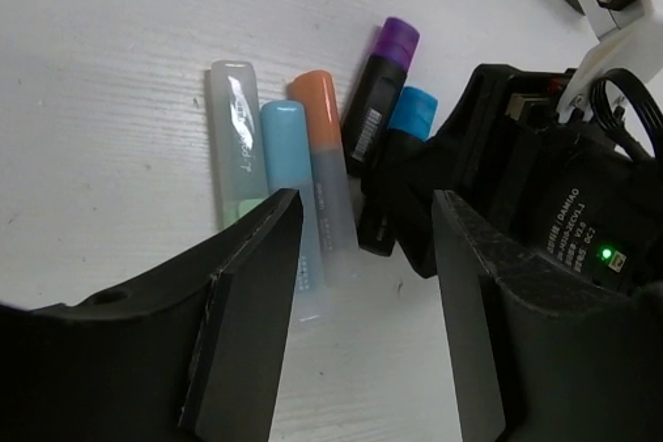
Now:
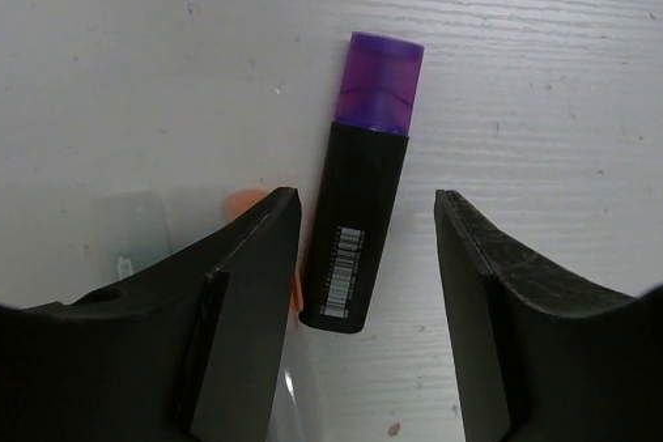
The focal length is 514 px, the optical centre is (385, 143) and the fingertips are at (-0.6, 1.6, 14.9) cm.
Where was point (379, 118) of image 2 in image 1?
[395, 57]
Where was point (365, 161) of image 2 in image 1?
[385, 76]
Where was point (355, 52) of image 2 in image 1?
[382, 24]
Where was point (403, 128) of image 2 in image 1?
[405, 67]
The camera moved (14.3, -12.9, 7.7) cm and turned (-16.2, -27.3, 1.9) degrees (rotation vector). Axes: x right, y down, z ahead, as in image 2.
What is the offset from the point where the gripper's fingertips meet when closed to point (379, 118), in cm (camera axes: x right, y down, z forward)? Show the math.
Match in image 1: (395, 57)
Lens distortion: small
With the camera's turn undone = (395, 57) rotated by (16.2, 27.3, -1.9) degrees = (674, -138)
Parallax in x = 674 - 379 = 295 px
Pixels from centre = 674 - 385 = 289 px
Depth = (focal length * move right - pixels from centre * move ahead) / parallax = (514 * 14.3 - 289 * 7.7) / 295 = (7350.2 - 2225.3) / 295 = 5124.9 / 295 = 17.4 cm
Right of the camera = (x - centre x) * depth / focal length = (379 - 385) * 17.4 / 514 = -0.2 cm
Down from the camera = (y - centre y) * depth / focal length = (118 - 143) * 17.4 / 514 = -0.8 cm
From the fingertips = (right, down, depth) - fingertips = (-0.2, -0.8, 17.4) - (-0.6, 1.6, 14.9) = (0.4, -2.4, 2.5) cm
Is that point where the fingertips would close? no
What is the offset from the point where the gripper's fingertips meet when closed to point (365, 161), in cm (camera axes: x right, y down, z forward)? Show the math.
Match in image 1: (385, 76)
Lens distortion: small
With the camera's turn undone = (385, 76) rotated by (16.2, 27.3, -1.9) degrees = (659, -110)
Parallax in x = 659 - 365 = 294 px
Pixels from centre = 659 - 385 = 274 px
Depth = (focal length * move right - pixels from centre * move ahead) / parallax = (514 * 14.3 - 274 * 7.7) / 294 = (7350.2 - 2109.8) / 294 = 5240.4 / 294 = 17.8 cm
Right of the camera = (x - centre x) * depth / focal length = (365 - 385) * 17.8 / 514 = -0.7 cm
Down from the camera = (y - centre y) * depth / focal length = (161 - 143) * 17.8 / 514 = 0.6 cm
From the fingertips = (right, down, depth) - fingertips = (-0.7, 0.6, 17.8) - (-0.6, 1.6, 14.9) = (-0.1, -1.0, 2.9) cm
Is that point where the fingertips would close? no
